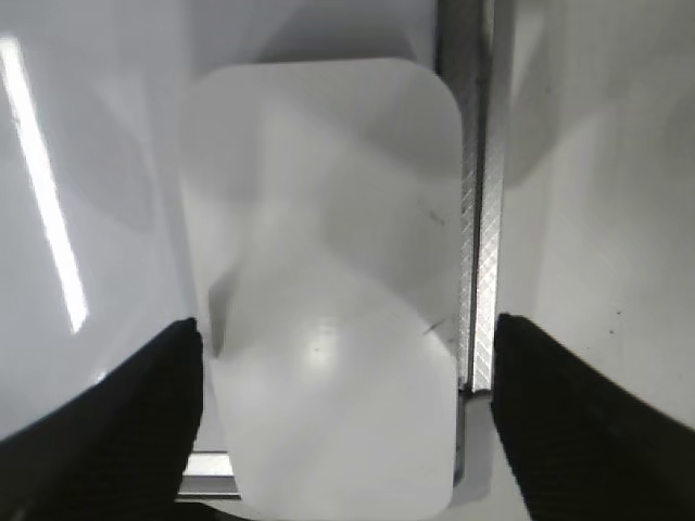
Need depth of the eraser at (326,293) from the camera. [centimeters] About 12.0 cm
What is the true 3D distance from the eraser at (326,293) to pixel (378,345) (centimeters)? About 1.8 cm
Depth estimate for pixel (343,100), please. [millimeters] About 107 mm
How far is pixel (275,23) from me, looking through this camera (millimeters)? About 131 mm
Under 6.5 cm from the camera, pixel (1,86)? No
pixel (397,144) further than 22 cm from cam No
